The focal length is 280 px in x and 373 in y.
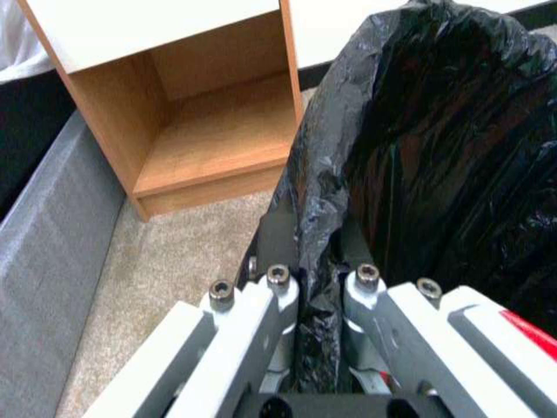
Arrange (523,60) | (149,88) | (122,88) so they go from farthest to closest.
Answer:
(149,88)
(122,88)
(523,60)

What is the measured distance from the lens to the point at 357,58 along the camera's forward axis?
12.0 centimetres

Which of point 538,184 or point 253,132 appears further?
point 253,132

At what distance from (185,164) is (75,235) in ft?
0.76

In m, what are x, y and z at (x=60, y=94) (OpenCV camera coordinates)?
(-0.443, -0.175, 0.573)

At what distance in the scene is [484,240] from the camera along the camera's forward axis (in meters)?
0.21

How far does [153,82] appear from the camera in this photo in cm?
74.8

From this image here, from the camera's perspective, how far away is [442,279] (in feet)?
0.74

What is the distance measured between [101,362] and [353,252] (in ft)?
1.73

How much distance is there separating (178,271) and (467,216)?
48.5 centimetres

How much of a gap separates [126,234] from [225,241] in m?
0.25

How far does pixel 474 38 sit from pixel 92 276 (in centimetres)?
64.1

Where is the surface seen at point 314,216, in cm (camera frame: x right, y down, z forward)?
(1.3, 0.2, 9.7)

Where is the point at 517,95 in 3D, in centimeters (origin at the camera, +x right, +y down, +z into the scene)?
(14.9, -5.3, 17.4)

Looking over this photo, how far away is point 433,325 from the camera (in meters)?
0.07

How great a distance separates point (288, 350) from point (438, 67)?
14.7 centimetres

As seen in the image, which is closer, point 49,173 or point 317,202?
point 317,202

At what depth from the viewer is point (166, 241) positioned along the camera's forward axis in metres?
0.60

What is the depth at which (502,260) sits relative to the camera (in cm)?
20.5

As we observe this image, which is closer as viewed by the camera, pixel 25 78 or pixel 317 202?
pixel 317 202

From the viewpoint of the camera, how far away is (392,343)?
0.246 feet

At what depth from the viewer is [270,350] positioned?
8.1cm

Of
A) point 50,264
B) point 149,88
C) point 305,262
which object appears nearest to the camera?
point 305,262
